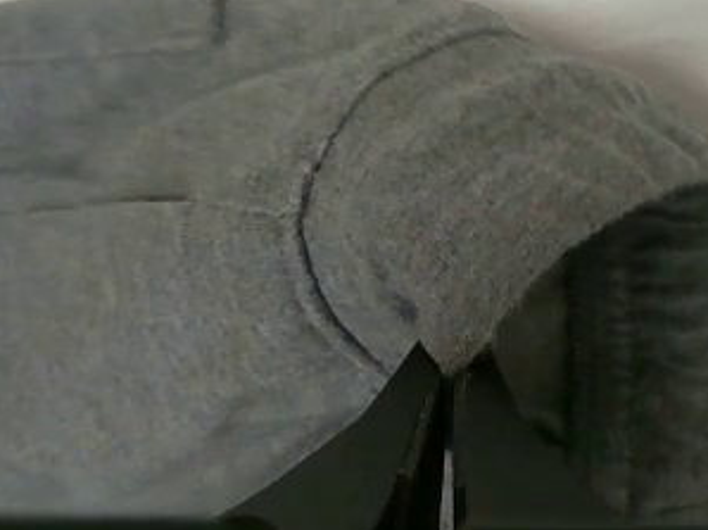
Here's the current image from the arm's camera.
Q1. how far away is point 483,433 from the camera in this shot
A1. ~4.0 inches.

Q2. At what distance from the camera does point 433,62 appear?
A2. ~7.4 inches.

Q3. Looking at this photo, is point 547,153 or point 155,22 farther from where the picture was taken?
A3. Point 155,22.

Q4. point 241,101 further than 5 inches from cam
(Y/N)
A4. Y.

Q5. Say whether point 264,141 is located less than 5.2 inches from the camera that shot this. (Y/N)
A5. N.

Q6. What's the distance from my viewpoint to point 15,224?
A6. ~9.3 inches.

